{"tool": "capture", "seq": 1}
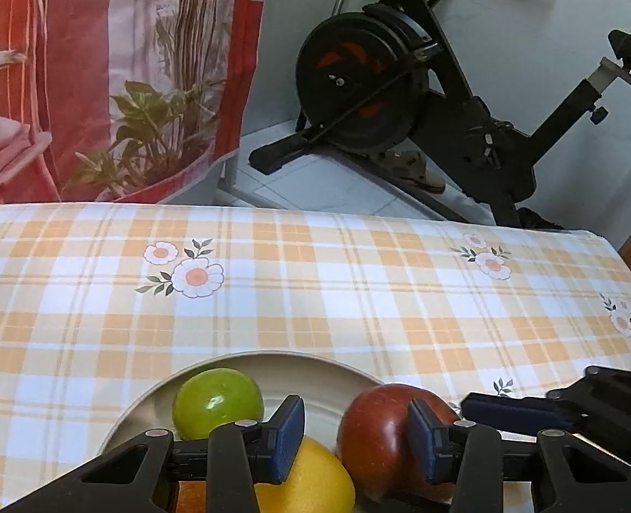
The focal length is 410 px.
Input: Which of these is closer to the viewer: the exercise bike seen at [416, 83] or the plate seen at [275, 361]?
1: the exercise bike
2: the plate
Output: 2
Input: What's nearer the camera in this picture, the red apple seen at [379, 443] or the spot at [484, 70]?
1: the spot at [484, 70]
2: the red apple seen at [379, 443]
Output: 2
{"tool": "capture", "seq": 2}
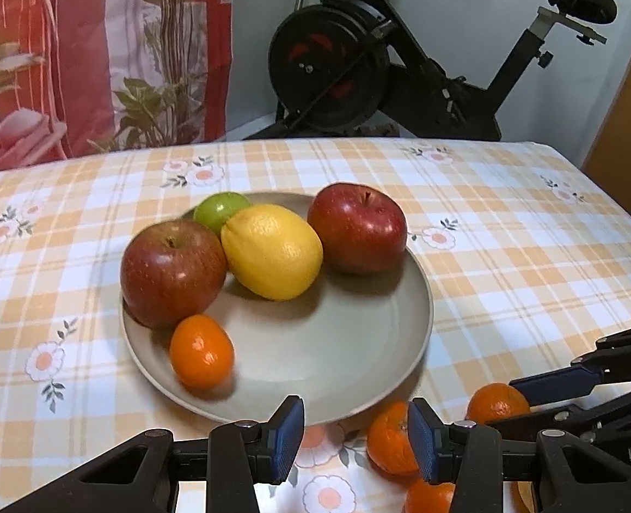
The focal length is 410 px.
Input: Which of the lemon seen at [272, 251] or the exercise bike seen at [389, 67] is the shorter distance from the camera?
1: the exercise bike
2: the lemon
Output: 2
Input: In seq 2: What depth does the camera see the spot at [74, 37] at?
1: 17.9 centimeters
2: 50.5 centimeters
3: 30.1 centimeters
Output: 2
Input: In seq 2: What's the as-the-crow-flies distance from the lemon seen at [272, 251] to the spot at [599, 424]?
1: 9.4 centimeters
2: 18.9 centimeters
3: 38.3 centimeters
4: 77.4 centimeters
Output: 2
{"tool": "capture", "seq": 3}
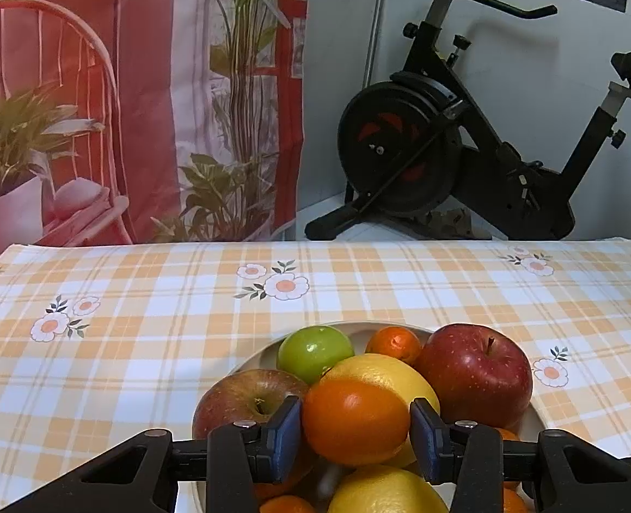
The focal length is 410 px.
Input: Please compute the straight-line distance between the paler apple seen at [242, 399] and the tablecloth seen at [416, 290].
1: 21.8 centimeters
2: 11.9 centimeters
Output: 1
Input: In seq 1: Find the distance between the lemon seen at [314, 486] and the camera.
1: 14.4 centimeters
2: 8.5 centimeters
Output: 1
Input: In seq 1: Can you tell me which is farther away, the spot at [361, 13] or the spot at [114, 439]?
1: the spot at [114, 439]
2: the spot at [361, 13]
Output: 2
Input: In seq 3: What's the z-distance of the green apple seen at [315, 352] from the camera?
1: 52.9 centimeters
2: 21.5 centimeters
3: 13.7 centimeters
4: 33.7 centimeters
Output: 2
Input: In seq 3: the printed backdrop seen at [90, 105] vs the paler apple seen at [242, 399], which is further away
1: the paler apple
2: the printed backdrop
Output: 2
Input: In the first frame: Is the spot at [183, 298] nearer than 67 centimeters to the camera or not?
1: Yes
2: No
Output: 1
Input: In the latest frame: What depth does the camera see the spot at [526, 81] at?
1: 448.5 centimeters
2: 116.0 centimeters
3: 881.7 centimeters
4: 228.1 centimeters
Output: 2
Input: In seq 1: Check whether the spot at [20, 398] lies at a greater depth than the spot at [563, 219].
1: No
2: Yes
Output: 1
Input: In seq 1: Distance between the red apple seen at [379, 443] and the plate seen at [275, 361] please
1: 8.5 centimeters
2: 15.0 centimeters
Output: 1
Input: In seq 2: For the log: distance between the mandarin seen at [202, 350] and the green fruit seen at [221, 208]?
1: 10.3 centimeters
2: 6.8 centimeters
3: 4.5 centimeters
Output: 1
